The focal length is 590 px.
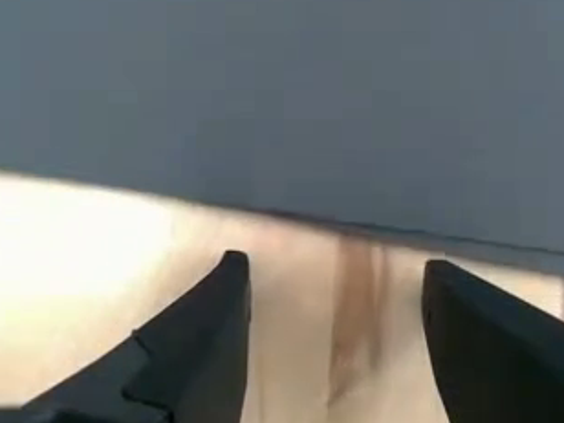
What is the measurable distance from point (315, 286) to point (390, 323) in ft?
0.049

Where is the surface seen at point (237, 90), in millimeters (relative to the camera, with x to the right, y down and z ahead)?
(-8, -21, 103)

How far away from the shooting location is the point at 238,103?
103 millimetres

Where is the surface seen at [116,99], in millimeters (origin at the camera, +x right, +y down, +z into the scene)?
(-29, -19, 102)

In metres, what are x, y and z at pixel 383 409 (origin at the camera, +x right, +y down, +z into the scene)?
(0.018, 0.035, 0.105)

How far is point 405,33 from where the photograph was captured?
0.345ft

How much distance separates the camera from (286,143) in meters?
0.104

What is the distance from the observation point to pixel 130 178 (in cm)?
10.2

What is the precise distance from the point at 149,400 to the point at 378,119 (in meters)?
0.065

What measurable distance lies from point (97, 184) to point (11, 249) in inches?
0.71

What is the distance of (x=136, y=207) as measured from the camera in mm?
102

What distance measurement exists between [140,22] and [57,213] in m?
0.036

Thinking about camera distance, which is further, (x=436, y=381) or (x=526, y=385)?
(x=436, y=381)

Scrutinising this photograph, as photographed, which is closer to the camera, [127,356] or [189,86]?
[127,356]

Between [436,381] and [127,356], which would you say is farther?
[436,381]

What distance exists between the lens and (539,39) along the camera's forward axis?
0.107 m

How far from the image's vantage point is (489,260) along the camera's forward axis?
107 millimetres

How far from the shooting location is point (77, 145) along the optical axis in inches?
4.00

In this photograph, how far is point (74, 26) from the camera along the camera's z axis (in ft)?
0.333

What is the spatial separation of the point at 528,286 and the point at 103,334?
7.6 cm
